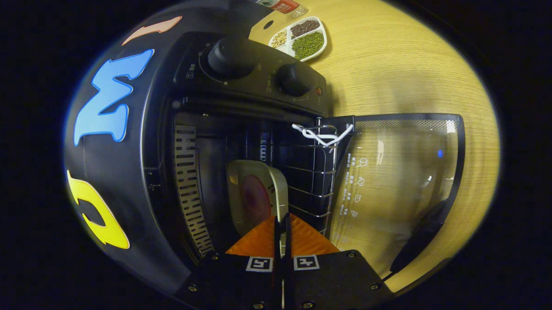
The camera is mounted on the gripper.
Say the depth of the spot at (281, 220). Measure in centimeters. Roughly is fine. Roughly 12 centimetres from the viewpoint.
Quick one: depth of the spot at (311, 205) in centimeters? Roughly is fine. It's roughly 15 centimetres from the lens.
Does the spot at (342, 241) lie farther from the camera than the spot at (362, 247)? Yes.
